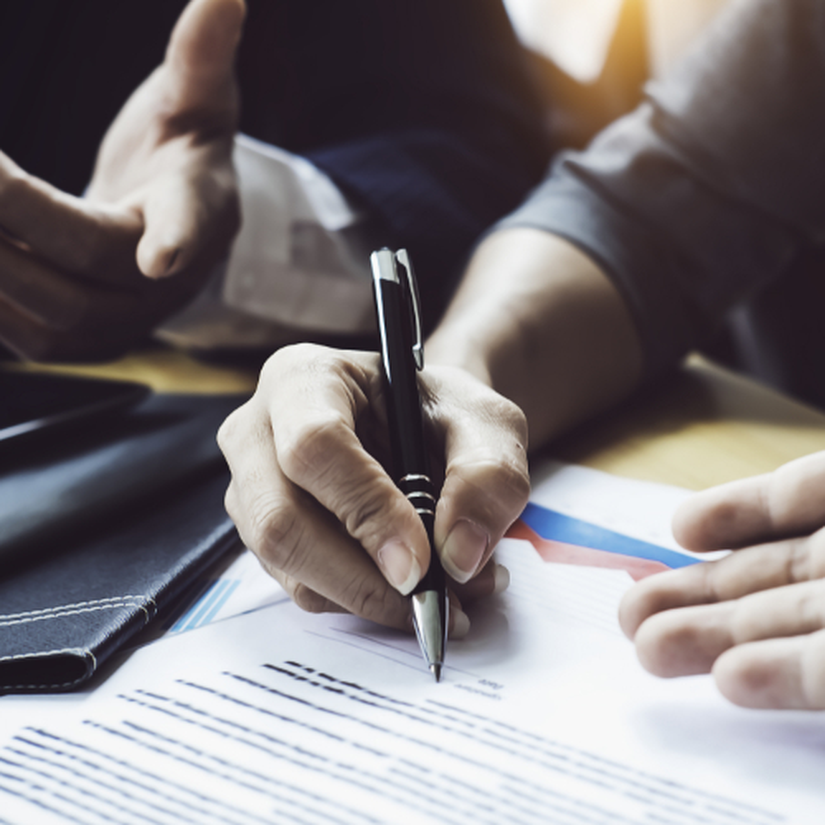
real distance the pen @ (x=410, y=434) to the pen clip @ (x=416, y=307): 58 mm
real distance the spot at pixel (x=119, y=238) to the spot at pixel (x=50, y=553): 132 mm
real distance the spot at pixel (x=393, y=523) to the spot at pixel (x=660, y=655): 73 mm
the pen @ (x=410, y=434) depth estimate: 304 mm
